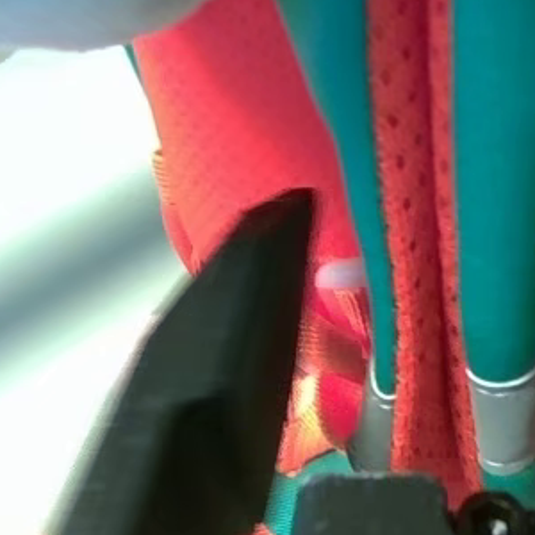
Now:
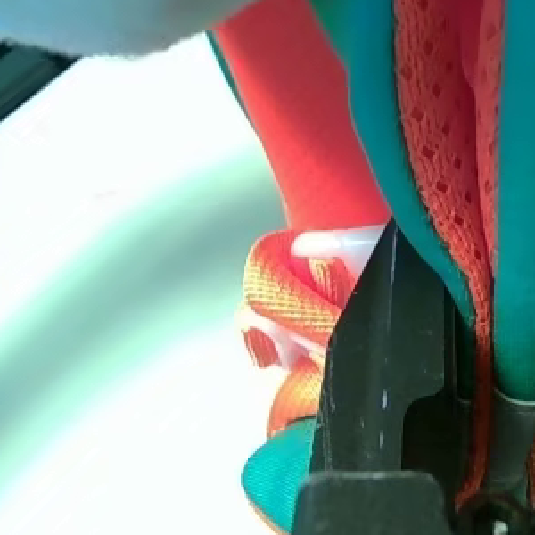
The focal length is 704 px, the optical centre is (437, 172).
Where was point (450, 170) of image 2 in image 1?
moved
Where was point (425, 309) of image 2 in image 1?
moved
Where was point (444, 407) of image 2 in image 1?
on the gripper
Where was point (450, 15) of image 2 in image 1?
moved
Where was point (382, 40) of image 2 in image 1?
moved
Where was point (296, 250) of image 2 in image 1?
moved
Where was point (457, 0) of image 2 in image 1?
moved
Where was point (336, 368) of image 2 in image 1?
on the gripper
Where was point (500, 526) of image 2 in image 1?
on the gripper
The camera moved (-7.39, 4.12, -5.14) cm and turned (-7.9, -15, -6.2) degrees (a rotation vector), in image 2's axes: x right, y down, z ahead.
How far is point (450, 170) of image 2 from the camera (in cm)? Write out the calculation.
In image 1: it moved, so can't triangulate
Estimated depth ≈ 8.0 cm
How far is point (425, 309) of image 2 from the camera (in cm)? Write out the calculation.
In image 1: it moved, so can't triangulate
Estimated depth ≈ 8.6 cm
